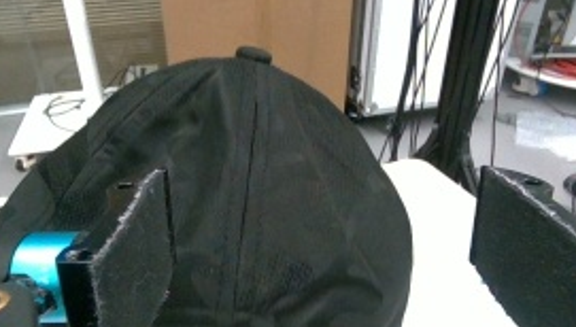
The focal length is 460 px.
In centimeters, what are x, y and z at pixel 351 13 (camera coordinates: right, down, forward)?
(27.0, -63.7, 199.5)

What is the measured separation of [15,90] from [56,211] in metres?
2.52

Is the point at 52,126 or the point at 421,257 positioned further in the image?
the point at 52,126

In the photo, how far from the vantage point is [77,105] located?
222.3 cm

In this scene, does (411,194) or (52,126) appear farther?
(52,126)

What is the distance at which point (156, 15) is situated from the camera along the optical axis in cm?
224.9

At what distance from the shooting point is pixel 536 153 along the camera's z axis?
2009mm

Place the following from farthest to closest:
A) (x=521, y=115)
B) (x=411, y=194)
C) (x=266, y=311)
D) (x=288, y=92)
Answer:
(x=521, y=115) > (x=411, y=194) > (x=288, y=92) > (x=266, y=311)

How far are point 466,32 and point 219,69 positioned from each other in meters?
1.20

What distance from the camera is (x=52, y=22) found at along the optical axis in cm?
222.1

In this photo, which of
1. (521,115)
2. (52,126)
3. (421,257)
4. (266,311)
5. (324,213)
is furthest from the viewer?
(521,115)

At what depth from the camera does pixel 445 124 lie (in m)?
1.37

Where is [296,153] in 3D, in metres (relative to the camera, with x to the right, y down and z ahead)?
(0.003, -0.003, 0.169)

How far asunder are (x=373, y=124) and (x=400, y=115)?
3.062 ft

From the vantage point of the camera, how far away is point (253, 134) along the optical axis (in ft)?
0.56

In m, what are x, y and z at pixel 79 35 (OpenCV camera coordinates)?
(-0.912, -0.562, 2.006)

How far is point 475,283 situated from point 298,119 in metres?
0.33

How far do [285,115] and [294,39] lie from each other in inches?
69.37

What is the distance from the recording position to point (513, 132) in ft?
7.17

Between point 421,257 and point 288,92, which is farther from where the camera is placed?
point 421,257

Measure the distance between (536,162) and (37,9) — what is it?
2.36 meters

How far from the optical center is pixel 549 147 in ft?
6.75

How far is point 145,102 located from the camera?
0.609ft
